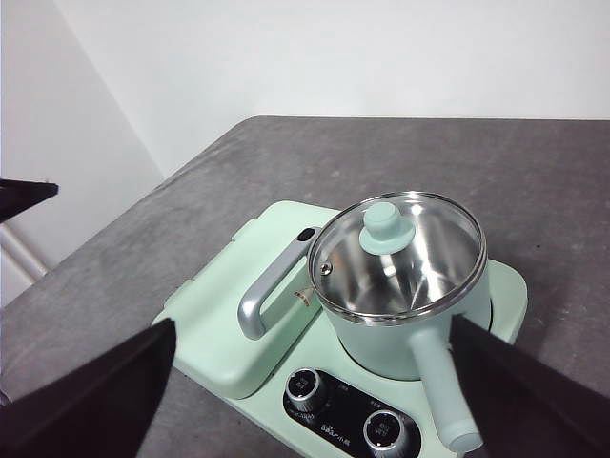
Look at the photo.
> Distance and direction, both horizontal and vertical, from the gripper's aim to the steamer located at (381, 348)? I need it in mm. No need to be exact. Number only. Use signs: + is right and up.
[57, -152]
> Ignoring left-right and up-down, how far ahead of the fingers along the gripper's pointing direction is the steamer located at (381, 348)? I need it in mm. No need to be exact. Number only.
194
